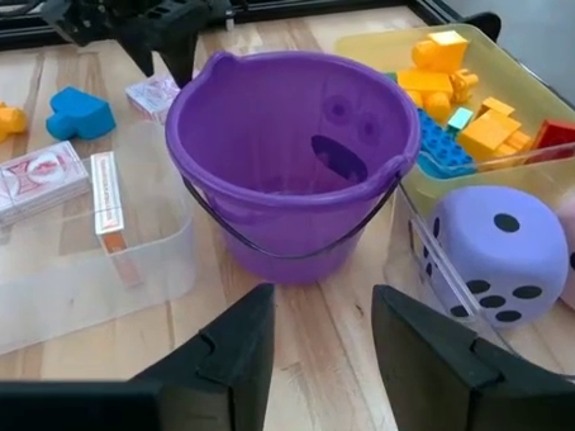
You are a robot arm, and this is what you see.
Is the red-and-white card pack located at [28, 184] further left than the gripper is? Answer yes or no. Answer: yes
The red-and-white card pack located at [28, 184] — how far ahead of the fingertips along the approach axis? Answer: 28.4 centimeters
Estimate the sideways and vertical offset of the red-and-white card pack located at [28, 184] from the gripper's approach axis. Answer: 25.6 centimeters to the left, then 4.1 centimeters down
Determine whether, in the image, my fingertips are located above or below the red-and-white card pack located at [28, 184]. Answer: below
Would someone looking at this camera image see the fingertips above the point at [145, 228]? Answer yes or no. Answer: no
